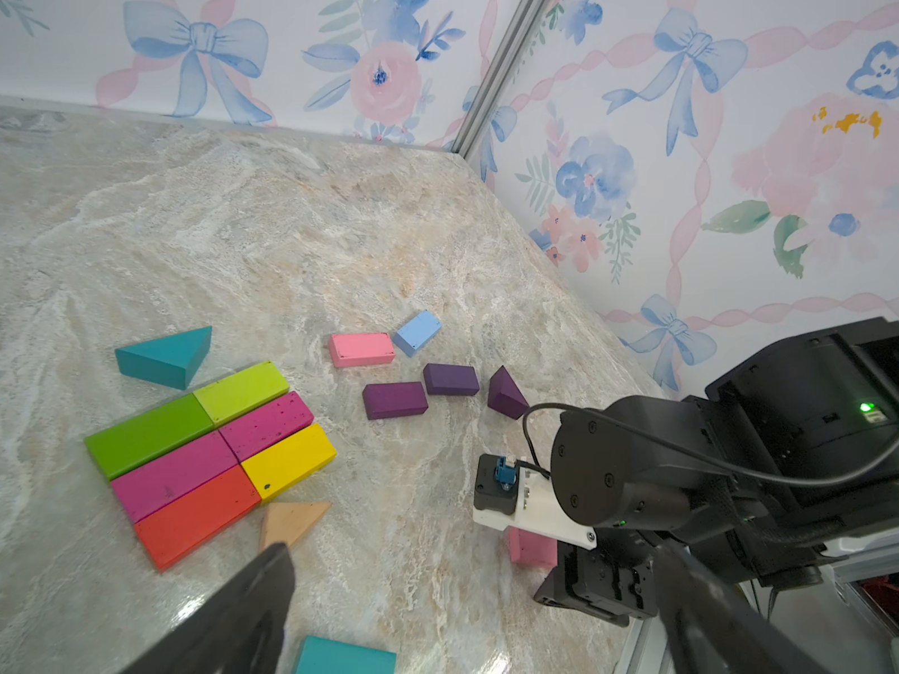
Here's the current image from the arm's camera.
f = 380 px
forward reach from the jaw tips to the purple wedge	0.294 metres.
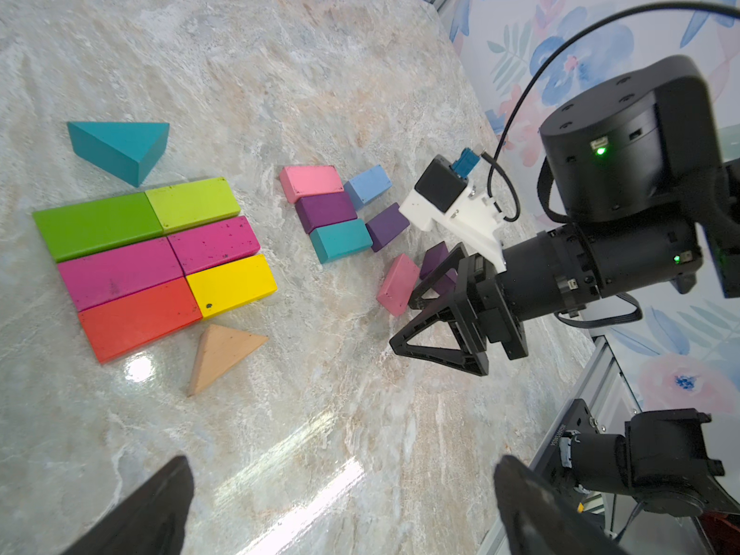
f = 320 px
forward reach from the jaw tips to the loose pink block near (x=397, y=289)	0.230 metres.
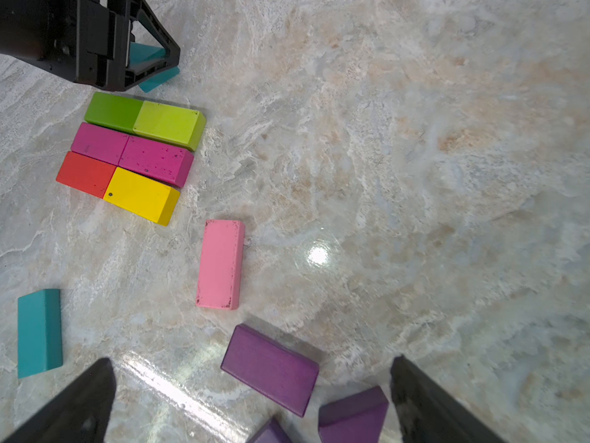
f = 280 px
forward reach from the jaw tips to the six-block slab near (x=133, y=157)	0.177 metres.
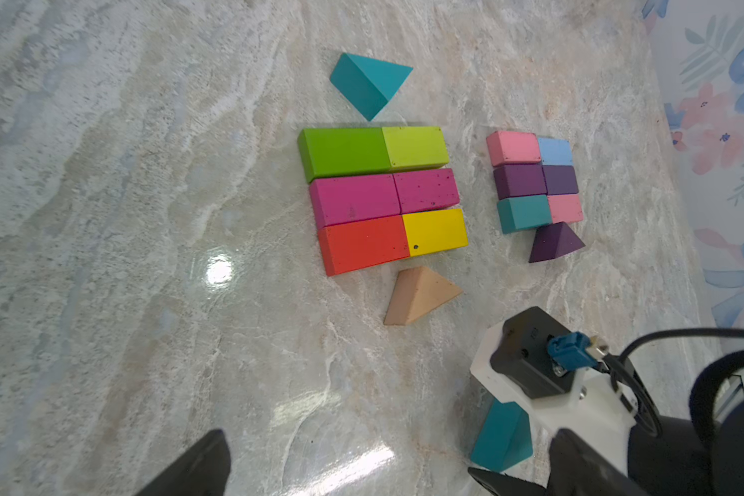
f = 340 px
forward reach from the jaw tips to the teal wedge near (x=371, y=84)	0.193 metres.
